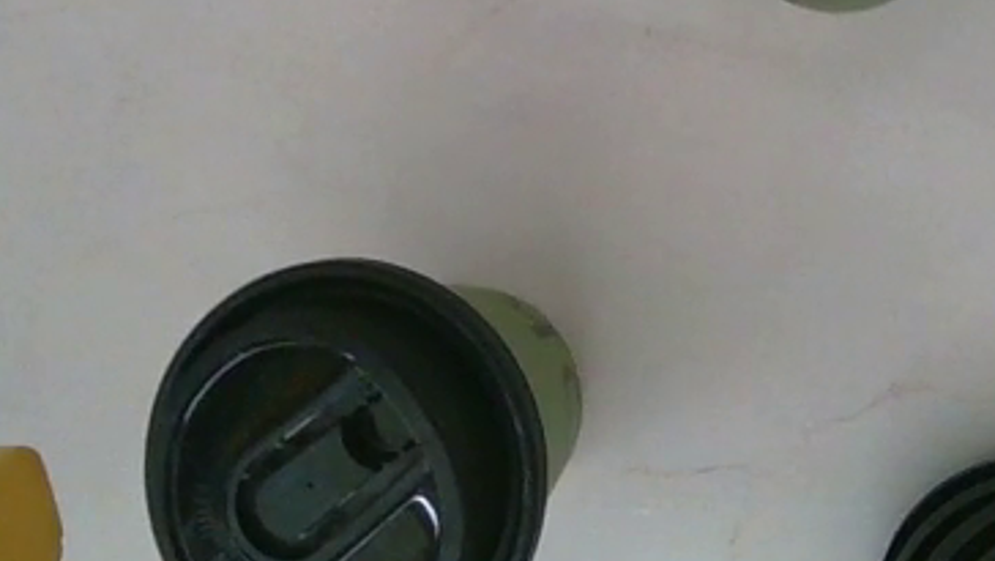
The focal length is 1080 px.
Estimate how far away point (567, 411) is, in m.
0.30
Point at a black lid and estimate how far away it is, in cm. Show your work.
Pixel: (343, 441)
Opposite edges: (148, 494), (545, 461)
Size in pixels = √((545 - 148)² + (494 - 461)²) = 398 px
True size ≈ 8.2 cm
Distance from the camera = focal length · true size / size in pixels = 1080 · 8.2 / 398 = 22.3 cm
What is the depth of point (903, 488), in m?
0.30
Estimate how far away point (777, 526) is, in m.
0.31
